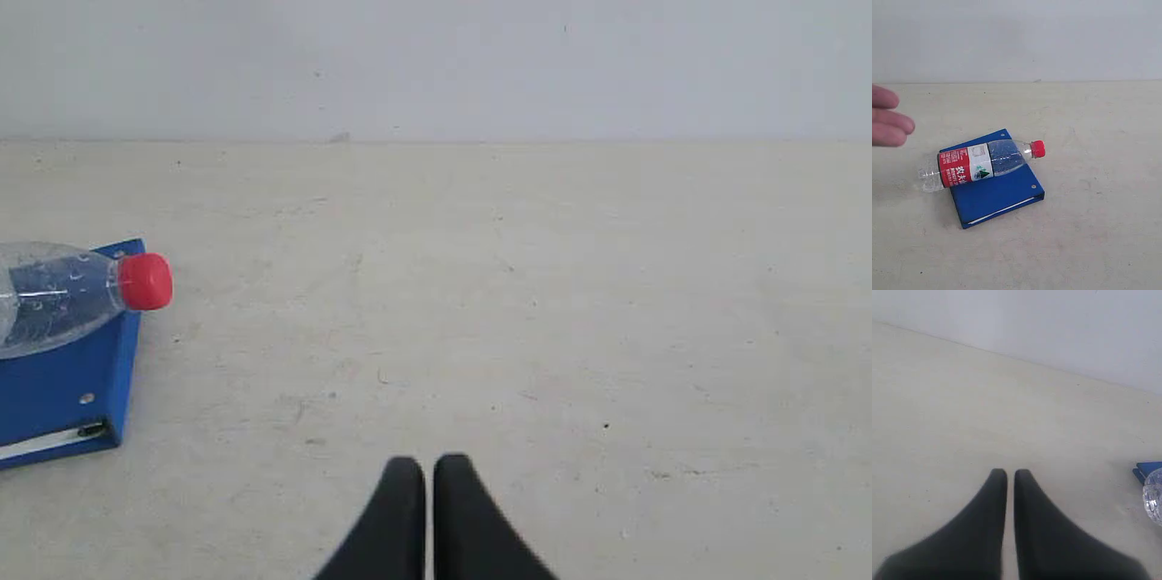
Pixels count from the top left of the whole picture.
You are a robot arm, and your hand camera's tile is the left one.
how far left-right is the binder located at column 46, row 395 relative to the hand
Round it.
left by 8 inches
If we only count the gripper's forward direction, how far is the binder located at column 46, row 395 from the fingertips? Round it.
10 inches
